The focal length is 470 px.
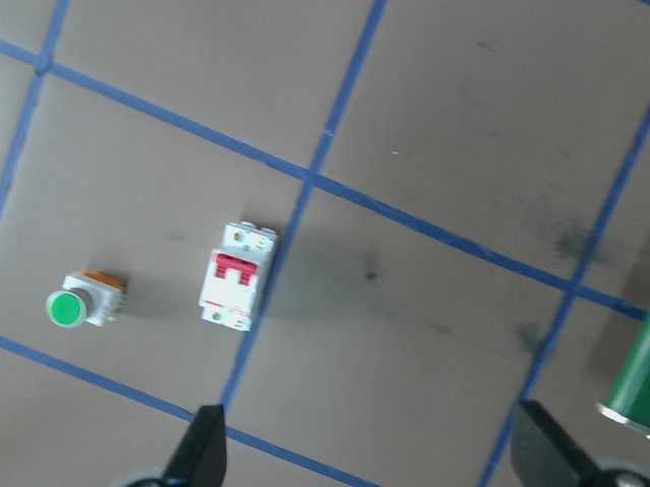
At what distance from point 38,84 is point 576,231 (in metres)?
0.471

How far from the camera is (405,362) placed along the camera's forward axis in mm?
413

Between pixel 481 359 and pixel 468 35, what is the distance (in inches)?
10.85

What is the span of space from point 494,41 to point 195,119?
0.836ft

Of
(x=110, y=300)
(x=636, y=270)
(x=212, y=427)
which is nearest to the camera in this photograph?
(x=212, y=427)

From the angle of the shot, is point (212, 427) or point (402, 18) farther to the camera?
point (402, 18)

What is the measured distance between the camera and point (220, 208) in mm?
401

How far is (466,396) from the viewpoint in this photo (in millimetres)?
416

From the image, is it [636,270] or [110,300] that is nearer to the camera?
[110,300]

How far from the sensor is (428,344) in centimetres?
41.2

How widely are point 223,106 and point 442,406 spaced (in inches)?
12.67

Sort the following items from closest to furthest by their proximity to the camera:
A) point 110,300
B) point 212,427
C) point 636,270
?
point 212,427 < point 110,300 < point 636,270

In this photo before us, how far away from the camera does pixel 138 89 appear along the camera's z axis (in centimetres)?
39.0

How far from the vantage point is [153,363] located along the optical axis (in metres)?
0.415

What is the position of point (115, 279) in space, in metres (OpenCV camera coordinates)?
(-0.187, 0.034, 0.407)

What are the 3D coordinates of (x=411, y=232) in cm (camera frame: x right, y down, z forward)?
(6.9, -0.7, 40.2)

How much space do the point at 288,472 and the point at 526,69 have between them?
0.406 m

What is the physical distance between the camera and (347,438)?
421 millimetres

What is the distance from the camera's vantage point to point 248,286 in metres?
0.361

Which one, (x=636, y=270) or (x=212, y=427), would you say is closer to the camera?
(x=212, y=427)

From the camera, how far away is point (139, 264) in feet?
1.332

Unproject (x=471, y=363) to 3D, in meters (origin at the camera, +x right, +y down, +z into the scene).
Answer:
(0.124, 0.108, 0.413)

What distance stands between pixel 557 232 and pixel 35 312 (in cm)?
45.9
